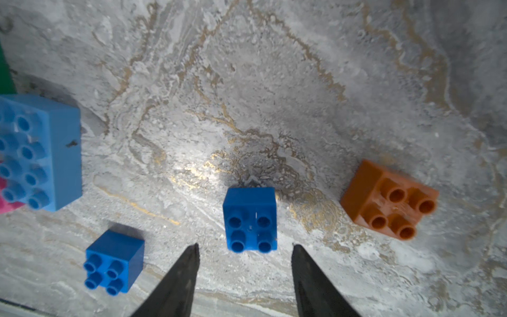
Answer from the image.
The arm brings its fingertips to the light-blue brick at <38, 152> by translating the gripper 12 cm to the left, 4 cm up and 3 cm forward.
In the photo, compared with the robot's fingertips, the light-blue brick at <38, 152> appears higher.
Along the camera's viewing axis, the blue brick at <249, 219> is 10 cm out.
